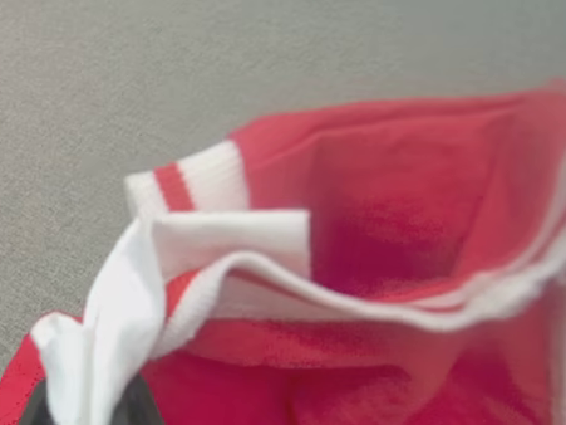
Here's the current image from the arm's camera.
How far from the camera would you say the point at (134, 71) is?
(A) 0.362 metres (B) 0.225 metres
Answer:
(A)
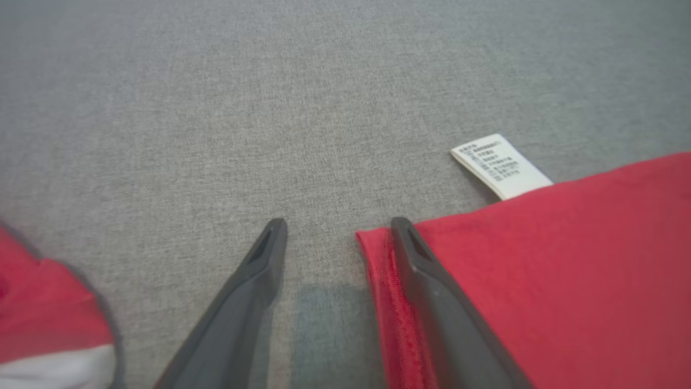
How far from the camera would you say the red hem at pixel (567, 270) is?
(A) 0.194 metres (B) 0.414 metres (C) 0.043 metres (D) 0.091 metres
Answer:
(D)
